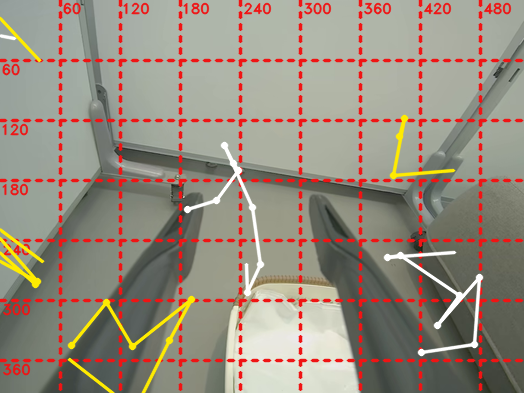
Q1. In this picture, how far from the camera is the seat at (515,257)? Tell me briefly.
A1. Maybe 47.1 centimetres.

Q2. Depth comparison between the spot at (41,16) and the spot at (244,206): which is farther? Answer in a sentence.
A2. The spot at (244,206) is the farther one.

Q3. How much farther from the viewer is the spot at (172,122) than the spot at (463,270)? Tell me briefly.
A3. 14.0 centimetres more distance.

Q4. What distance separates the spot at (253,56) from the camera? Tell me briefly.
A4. About 60.2 centimetres.

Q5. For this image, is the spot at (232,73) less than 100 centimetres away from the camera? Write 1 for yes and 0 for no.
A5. 1

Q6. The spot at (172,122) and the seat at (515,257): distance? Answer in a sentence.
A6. I get 78.3 centimetres.

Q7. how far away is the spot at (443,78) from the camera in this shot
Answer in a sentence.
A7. It's about 65.9 centimetres away.

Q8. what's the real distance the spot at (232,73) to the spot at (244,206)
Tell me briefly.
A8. Around 35.5 centimetres.

